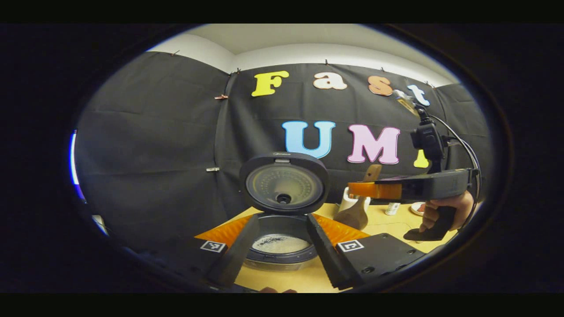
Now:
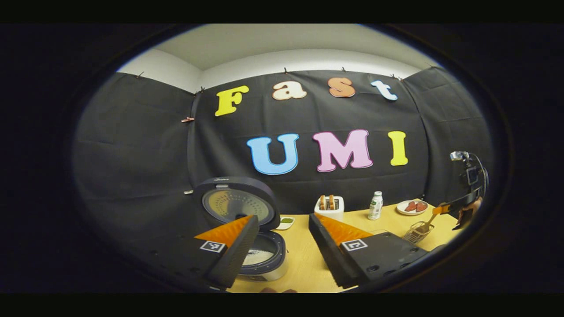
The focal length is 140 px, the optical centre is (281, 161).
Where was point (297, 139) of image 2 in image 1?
[333, 128]
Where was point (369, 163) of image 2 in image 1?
[395, 160]
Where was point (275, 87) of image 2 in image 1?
[316, 76]
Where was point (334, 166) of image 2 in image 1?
[364, 158]
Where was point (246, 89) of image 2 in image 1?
[287, 74]
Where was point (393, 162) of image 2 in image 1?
[416, 163]
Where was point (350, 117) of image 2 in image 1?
[385, 114]
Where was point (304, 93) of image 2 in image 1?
[344, 85]
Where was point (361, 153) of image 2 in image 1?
[390, 150]
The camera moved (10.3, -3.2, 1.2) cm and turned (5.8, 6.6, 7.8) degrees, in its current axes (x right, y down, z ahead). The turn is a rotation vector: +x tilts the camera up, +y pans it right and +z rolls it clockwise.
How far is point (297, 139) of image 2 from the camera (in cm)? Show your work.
Match in image 1: (333, 128)
Lens distortion: too large to triangulate
Depth by eye ≈ 86.1 cm
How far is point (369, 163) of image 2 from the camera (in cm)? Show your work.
Match in image 1: (395, 160)
Lens distortion: too large to triangulate
Depth by eye ≈ 72.0 cm
